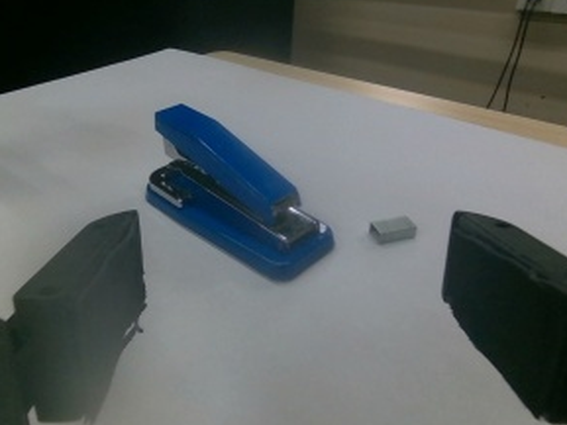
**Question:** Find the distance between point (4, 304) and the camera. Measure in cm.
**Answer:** About 21.0 centimeters

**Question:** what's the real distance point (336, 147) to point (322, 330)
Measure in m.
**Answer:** About 0.190 meters

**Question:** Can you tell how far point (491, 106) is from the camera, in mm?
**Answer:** About 1404 millimeters

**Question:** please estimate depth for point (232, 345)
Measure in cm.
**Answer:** About 19.2 centimeters

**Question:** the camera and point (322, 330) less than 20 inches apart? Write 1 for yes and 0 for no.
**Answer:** 1

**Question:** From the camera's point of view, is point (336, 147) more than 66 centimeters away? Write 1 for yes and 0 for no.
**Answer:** 0

